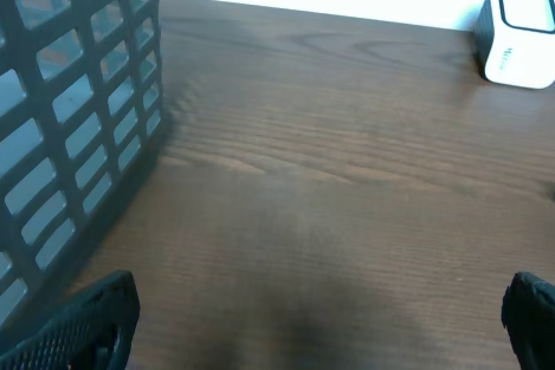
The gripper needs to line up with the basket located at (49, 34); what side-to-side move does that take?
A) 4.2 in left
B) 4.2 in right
A
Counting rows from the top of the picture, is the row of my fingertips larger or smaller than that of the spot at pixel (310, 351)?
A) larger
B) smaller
B
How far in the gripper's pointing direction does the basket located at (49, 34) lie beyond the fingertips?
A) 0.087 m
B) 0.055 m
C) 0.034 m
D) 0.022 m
A
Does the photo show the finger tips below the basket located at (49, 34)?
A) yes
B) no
A
